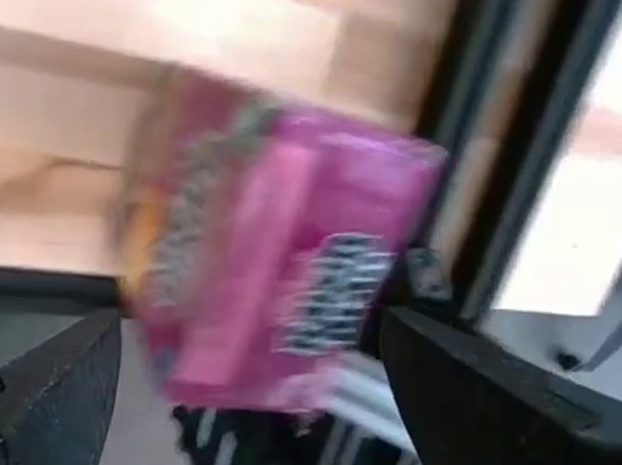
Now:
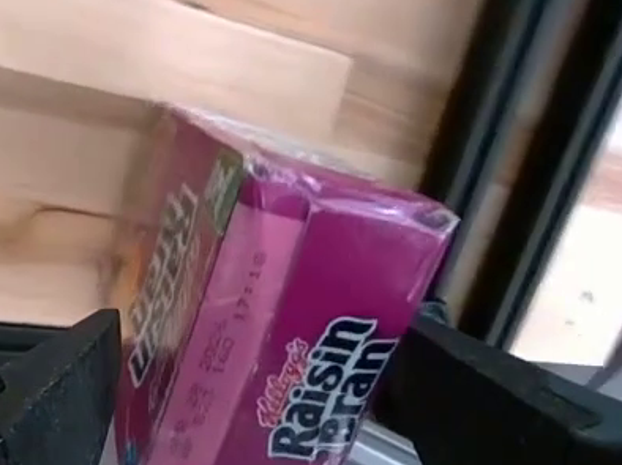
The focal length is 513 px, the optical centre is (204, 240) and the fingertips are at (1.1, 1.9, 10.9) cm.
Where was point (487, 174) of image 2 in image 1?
[473, 126]
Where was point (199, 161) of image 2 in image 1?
[216, 109]
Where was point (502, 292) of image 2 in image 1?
[492, 239]
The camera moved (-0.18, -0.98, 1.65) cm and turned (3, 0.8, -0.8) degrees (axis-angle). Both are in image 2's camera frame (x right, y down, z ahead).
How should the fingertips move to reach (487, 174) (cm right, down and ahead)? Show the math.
In image 1: (473, 126)
Lens distortion: small
Without the rotation = (473, 126) rotated by (-3, -0.8, 0.8) degrees = (463, 158)
Shift in x = 463 - 487 = -24 px
Pixels from centre = 463 - 204 = 259 px
Depth = (focal length × move right - pixels from centre × move ahead) / shift = (513 × (-0.18) - 259 × 1.65) / (-24) = (-92.34 - 427.35) / (-24) = -519.69 / (-24) = 21.7 cm
Right of the camera = (x - centre x) × depth / focal length = (487 - 204) × 21.7 / 513 = 12.0 cm
Down from the camera = (y - centre y) × depth / focal length = (174 - 240) × 21.7 / 513 = -2.8 cm
Offset = (right, down, depth) - fingertips = (12.0, -2.8, 21.7) - (1.1, 1.9, 10.9) = (10.9, -4.7, 10.8) cm
Between the fingers? no
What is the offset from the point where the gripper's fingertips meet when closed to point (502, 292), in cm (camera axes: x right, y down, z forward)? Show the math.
In image 1: (492, 239)
Lens distortion: small
Without the rotation = (492, 239) rotated by (-3, -0.8, 0.8) degrees = (483, 270)
Shift in y = 270 - 292 = -22 px
Pixels from centre = 270 - 240 = 30 px
Depth = (focal length × move down - pixels from centre × move ahead) / shift = (513 × (-0.98) - 30 × 1.65) / (-22) = (-502.74 - 49.5) / (-22) = -552.24 / (-22) = 25.1 cm
Right of the camera = (x - centre x) × depth / focal length = (502 - 204) × 25.1 / 513 = 14.6 cm
Down from the camera = (y - centre y) × depth / focal length = (292 - 240) × 25.1 / 513 = 2.5 cm
Offset = (right, down, depth) - fingertips = (14.6, 2.5, 25.1) - (1.1, 1.9, 10.9) = (13.5, 0.6, 14.2) cm
Between the fingers? no
